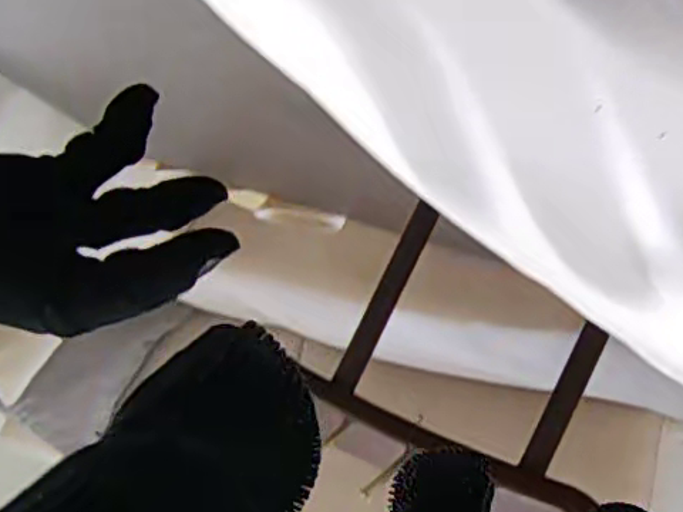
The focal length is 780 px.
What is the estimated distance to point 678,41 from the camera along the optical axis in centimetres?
10.5

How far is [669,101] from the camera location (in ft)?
0.373

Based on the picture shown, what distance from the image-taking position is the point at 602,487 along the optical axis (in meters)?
0.492

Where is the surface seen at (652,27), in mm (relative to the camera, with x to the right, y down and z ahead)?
(42, -31, 105)

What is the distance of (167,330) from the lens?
864 mm

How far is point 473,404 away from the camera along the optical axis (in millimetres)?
623

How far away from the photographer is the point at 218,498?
0.075 meters

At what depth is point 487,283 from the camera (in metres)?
0.663

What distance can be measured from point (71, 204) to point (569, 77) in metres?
0.274

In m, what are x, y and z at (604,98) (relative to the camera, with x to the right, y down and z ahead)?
(0.041, -0.025, 0.120)

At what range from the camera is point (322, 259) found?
0.745 metres

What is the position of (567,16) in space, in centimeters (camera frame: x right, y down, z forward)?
(3.2, -3.3, 11.1)

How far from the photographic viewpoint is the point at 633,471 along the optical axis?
1.610ft
